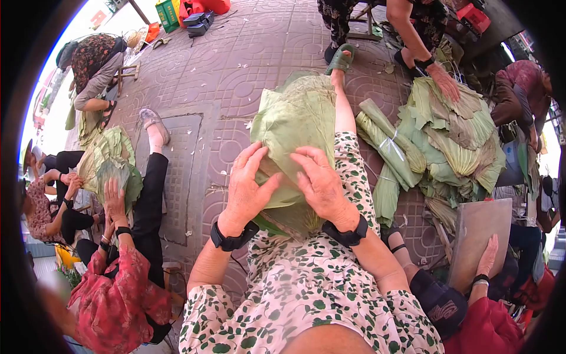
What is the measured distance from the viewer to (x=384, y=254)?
1.012 feet

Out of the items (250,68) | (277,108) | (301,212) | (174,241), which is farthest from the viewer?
(250,68)

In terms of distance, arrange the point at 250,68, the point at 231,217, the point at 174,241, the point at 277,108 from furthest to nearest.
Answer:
the point at 250,68 → the point at 174,241 → the point at 277,108 → the point at 231,217

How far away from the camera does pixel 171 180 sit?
2.411 ft

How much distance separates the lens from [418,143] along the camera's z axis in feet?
2.125

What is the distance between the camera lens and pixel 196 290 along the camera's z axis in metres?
0.239

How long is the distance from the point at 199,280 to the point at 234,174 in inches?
8.81

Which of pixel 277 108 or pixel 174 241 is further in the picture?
pixel 174 241

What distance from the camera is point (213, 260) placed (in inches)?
11.49

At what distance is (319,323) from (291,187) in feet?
0.831

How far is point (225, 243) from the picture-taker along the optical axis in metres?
0.295

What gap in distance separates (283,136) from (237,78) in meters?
0.693

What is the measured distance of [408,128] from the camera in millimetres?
678

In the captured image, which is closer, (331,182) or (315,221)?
(331,182)

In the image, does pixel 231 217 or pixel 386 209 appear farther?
pixel 386 209

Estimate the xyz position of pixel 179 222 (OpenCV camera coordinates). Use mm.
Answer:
(-553, 173, 717)

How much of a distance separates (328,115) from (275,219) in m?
0.238

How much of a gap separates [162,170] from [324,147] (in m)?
0.727

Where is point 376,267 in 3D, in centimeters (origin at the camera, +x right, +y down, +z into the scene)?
(15.7, 16.0, 30.7)

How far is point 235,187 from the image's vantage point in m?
0.299

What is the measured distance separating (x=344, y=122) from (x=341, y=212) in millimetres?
418

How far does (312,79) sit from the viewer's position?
319mm

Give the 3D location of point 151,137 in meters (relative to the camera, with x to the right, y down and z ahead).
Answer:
(-0.680, -0.226, 0.627)
